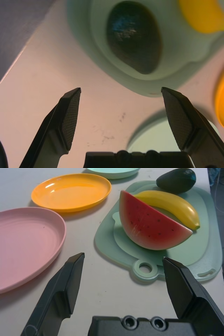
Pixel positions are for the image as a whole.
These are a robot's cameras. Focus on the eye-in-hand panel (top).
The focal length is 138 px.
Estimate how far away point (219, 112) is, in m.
0.242
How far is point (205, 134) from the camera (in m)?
0.073
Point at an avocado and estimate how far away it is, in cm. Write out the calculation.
Pixel: (134, 37)
Edges: (110, 47), (157, 29)
Apparent span = sqrt((157 - 110)**2 + (47 - 29)**2) = 50 px
Real span ~ 7.0 cm
Distance from the camera = focal length * real span / apparent span = 138 * 7.0 / 50 = 19.3 cm
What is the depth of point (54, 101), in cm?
22.1
